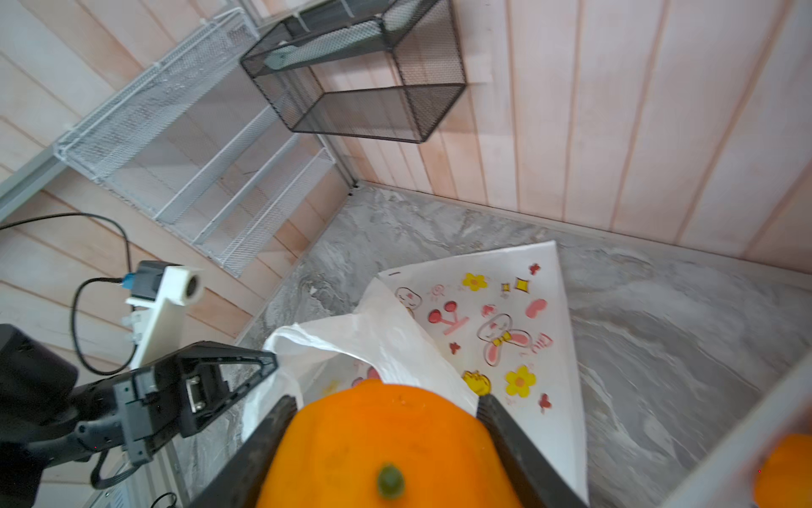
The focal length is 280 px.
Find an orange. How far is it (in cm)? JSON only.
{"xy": [382, 445], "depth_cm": 6.9}
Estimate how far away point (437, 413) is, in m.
0.077
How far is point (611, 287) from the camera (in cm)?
40.2
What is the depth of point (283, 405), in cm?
8.7
